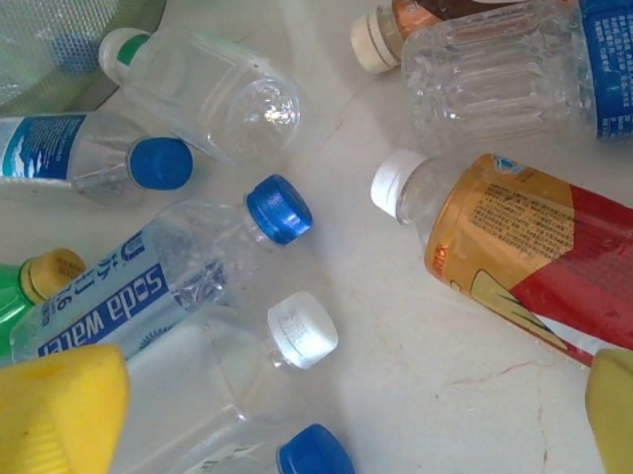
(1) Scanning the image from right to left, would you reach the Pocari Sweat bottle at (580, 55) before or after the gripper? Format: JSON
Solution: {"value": "before"}
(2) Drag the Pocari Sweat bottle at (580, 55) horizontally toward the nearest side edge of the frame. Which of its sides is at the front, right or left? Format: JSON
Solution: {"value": "right"}
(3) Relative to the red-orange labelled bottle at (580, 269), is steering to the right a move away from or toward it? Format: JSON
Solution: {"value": "toward"}
